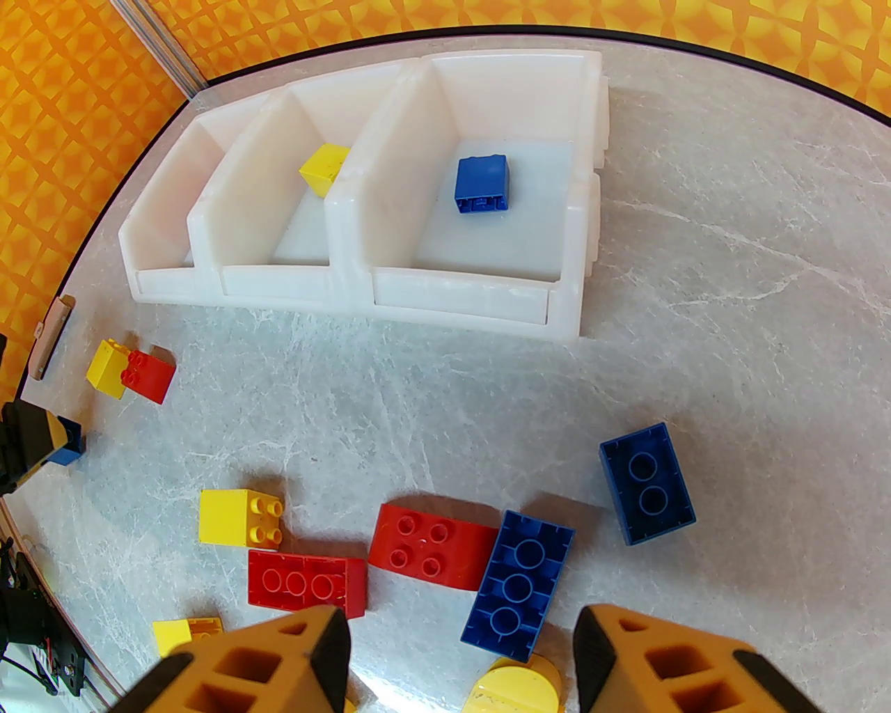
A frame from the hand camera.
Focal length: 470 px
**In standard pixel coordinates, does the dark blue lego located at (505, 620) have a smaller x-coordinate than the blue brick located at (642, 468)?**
yes

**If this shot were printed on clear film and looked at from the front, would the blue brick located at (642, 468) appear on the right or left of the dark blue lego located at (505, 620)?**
right

